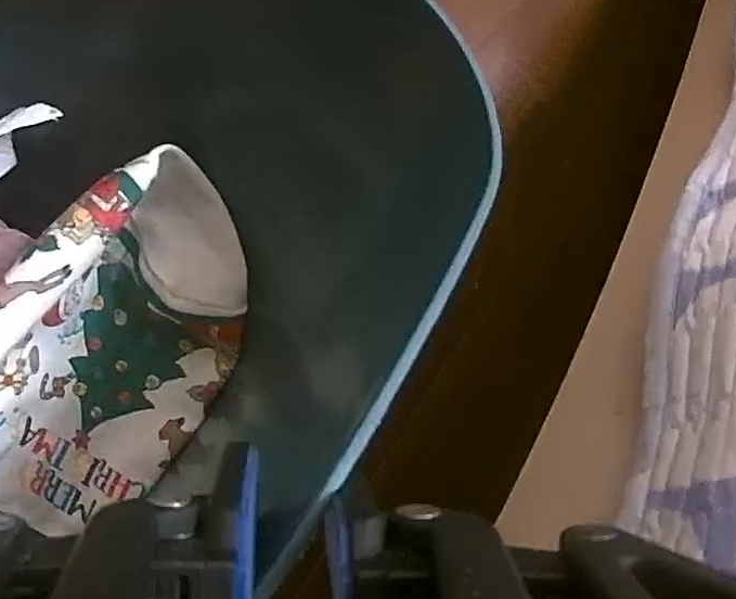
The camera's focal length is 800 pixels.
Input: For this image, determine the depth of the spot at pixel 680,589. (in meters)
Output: 0.078 meters
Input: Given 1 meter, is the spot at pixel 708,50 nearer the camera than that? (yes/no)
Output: Yes
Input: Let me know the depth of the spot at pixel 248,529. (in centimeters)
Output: 10.8 centimeters
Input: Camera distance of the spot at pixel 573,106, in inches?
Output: 32.4 inches
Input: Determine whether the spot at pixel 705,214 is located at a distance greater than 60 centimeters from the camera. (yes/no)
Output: No
